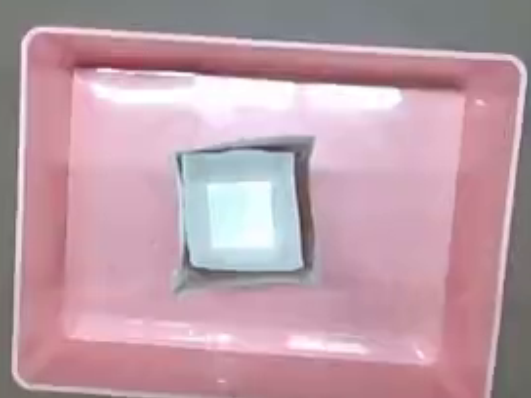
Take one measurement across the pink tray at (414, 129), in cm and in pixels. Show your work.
Actual size ≈ 32.1 cm
Edges: (17, 209), (506, 240)
Apparent size = √((506 − 17)² + (240 − 209)²) = 490 px
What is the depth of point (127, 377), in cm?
52.8
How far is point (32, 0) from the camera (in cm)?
57.7
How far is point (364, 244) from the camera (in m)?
0.586
